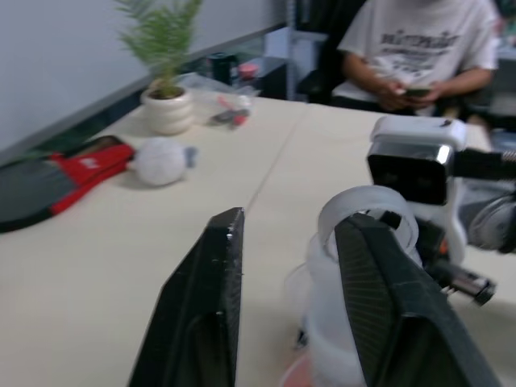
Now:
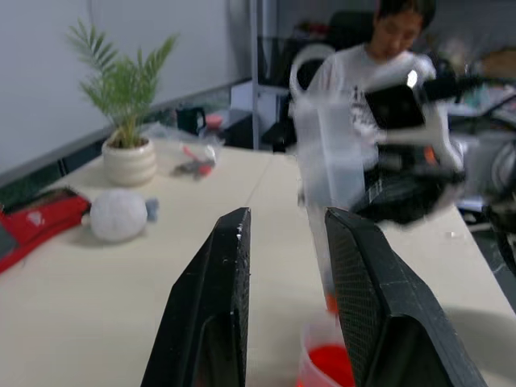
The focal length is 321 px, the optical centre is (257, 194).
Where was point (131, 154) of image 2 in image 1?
[169, 104]
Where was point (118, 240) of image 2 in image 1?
[161, 184]
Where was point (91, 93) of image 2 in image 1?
[130, 42]
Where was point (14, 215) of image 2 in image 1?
[71, 160]
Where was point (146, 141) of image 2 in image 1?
[182, 91]
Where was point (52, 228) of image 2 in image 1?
[104, 172]
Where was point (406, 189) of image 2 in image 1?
moved
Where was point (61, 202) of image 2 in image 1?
[109, 150]
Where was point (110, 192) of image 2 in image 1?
[153, 139]
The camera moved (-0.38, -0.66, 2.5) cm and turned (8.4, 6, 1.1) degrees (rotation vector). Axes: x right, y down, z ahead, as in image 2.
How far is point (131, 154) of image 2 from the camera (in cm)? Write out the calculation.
In image 1: (169, 104)
Lens distortion: small
Without the rotation = (169, 104) rotated by (-8.4, -6, -1.1) degrees = (134, 153)
Shift in x = 134 - 131 = 3 px, too small to triangulate
Depth ≈ 59.3 cm
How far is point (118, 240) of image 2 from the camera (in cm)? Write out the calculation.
In image 1: (161, 184)
Lens distortion: small
Without the rotation = (161, 184) rotated by (-8.4, -6, -1.1) degrees = (122, 234)
Shift in y = 234 - 240 = -6 px, too small to triangulate
Depth ≈ 46.3 cm
